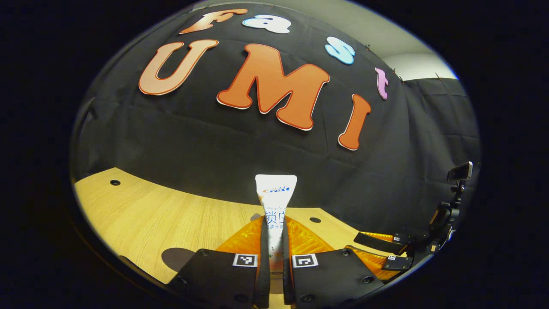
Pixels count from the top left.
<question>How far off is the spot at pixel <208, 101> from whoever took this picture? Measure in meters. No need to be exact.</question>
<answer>Approx. 0.37 m</answer>
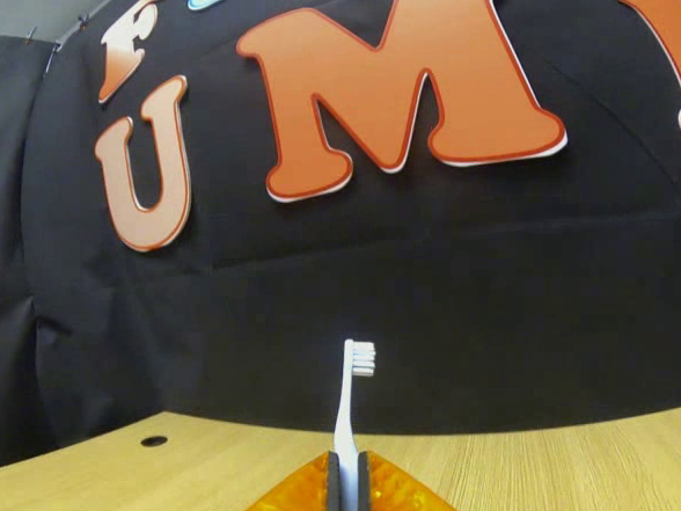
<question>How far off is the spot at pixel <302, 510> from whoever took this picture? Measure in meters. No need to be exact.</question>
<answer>Approx. 0.09 m</answer>
